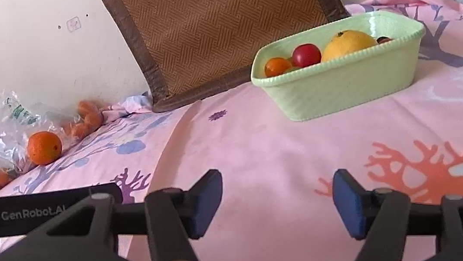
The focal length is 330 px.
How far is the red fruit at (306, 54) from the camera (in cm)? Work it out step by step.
Real size ≈ 3.0 cm
Edge pixels: (291, 59), (319, 51)
Apparent size = √((319 - 291)² + (59 - 51)²) = 29 px
Distance from the camera = focal length × real size / apparent size = 330 × 3.0 / 29 = 34.1 cm
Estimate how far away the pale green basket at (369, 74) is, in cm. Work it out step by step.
Real size ≈ 14.7 cm
Edge pixels: (263, 89), (420, 39)
Apparent size = √((420 - 263)² + (89 - 39)²) = 165 px
Distance from the camera = focal length × real size / apparent size = 330 × 14.7 / 165 = 29.4 cm
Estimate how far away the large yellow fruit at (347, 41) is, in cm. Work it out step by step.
Real size ≈ 4.5 cm
Edge pixels: (324, 49), (369, 35)
Apparent size = √((369 - 324)² + (49 - 35)²) = 47 px
Distance from the camera = focal length × real size / apparent size = 330 × 4.5 / 47 = 31.6 cm
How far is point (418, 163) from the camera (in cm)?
19.5
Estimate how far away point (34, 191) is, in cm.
37.2
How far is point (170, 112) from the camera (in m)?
0.49
